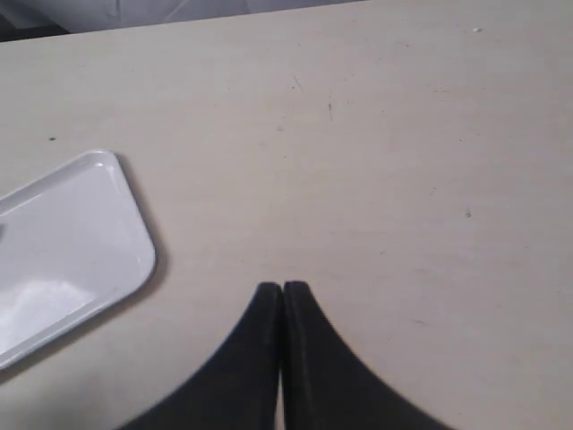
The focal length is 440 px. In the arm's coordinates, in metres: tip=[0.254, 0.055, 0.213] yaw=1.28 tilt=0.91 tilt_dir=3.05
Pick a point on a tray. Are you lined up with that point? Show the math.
Tray: pixel (64, 251)
Where the gripper would land if lowered straight down: (358, 402)
Gap right in the picture ≈ -0.284 m
Gap up in the picture ≈ 0.144 m
Picture right, in the arm's axes = (cos(yaw), sin(yaw)) = (cos(1.28), sin(1.28)) = (0.287, 0.958)
Picture up, in the arm's axes = (-sin(yaw), cos(yaw)) = (-0.958, 0.287)
Move = gap right × picture right + gap up × picture up = -0.284 × (0.287, 0.958) + 0.144 × (-0.958, 0.287) = (-0.219, -0.231) m
Goal = tip + move = (0.254, 0.055) + (-0.219, -0.231) = (0.035, -0.176) m
Length of the move = √((-0.219)² + (-0.231)²) = 0.318 m
Lined up (within 0.02 m)? 0.318 ≥ 0.02, so no
